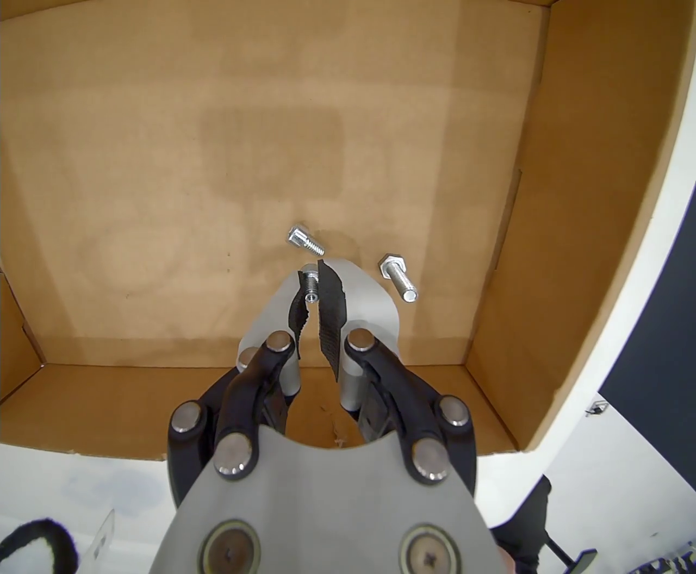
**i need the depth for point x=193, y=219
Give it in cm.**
14.0

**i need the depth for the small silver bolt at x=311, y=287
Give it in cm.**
12.5

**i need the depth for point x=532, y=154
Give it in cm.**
12.0

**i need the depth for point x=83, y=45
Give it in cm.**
10.6

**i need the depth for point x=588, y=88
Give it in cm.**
8.9

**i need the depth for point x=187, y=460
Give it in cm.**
6.1

